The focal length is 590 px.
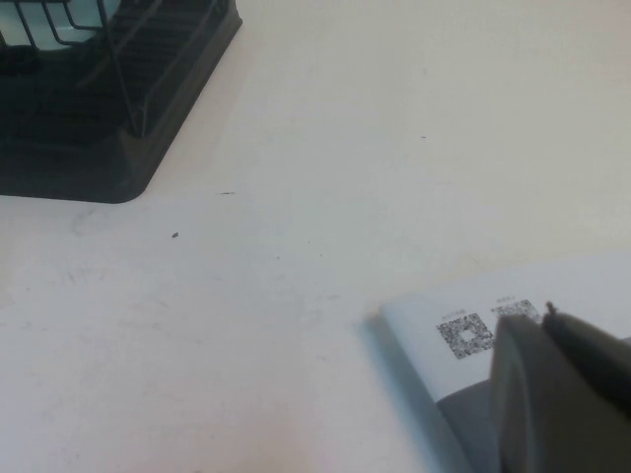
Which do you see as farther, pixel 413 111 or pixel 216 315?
pixel 413 111

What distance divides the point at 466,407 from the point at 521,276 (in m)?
0.083

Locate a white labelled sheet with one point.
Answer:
(464, 334)

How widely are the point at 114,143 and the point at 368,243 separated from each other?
0.513ft

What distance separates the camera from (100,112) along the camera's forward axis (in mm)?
356

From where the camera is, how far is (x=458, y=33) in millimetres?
537

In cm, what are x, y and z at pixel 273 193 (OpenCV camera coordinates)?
(-2.1, -3.0, 36.4)

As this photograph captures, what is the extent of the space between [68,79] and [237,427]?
262mm

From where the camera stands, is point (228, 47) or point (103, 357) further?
point (228, 47)

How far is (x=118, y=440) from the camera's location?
0.791 feet

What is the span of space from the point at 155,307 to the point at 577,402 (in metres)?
0.242

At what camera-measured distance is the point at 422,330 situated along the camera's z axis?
0.849ft

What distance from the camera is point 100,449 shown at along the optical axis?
0.239 m

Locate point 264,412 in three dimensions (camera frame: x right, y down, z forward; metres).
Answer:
(-0.018, 0.071, 0.249)

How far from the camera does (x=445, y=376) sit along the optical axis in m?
0.240

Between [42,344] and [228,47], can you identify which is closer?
[42,344]

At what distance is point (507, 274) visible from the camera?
28.6 centimetres

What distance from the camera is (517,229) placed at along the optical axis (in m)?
0.333
